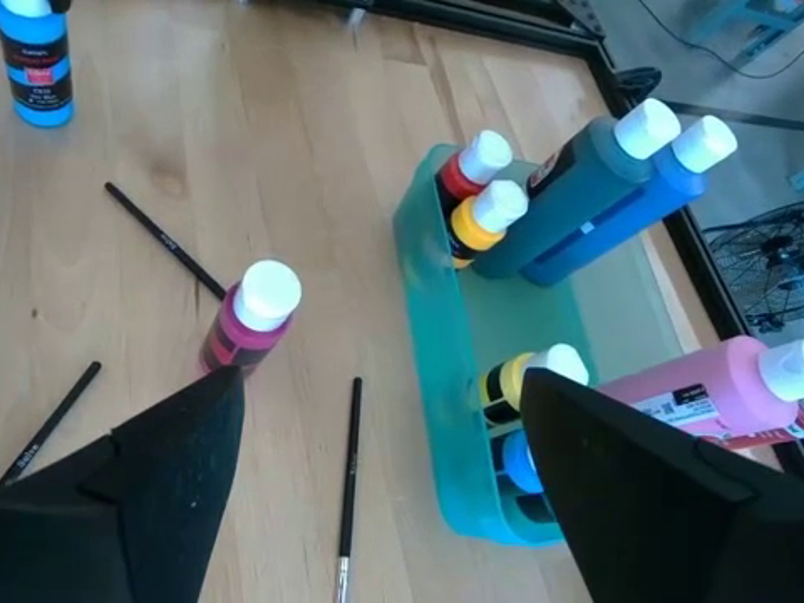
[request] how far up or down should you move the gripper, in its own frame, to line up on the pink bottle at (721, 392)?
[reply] 9 cm down.
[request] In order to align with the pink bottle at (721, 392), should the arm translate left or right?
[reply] Right.
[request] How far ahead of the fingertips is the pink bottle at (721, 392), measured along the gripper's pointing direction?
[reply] Around 15 cm.
